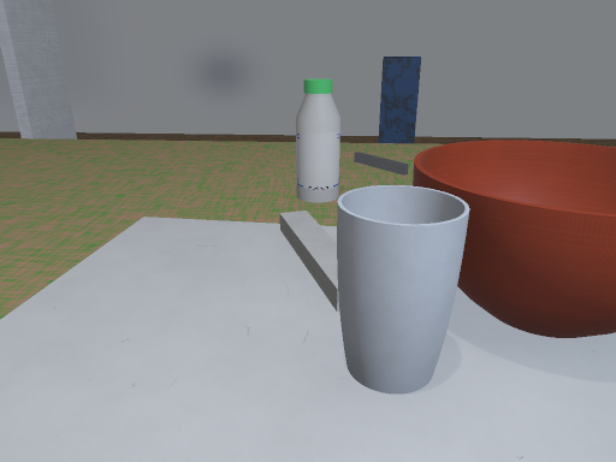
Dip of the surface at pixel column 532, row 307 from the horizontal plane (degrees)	55
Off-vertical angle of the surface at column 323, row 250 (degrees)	90
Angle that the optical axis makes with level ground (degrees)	22
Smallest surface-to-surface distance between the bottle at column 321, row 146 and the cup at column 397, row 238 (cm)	25.2
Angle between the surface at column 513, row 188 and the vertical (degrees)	17
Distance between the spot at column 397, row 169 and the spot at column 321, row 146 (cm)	17.4
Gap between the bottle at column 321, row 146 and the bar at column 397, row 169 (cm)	12.5
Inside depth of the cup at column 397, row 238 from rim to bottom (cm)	8.6
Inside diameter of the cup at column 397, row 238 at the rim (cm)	5.5
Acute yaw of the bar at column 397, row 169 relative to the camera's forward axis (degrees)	36
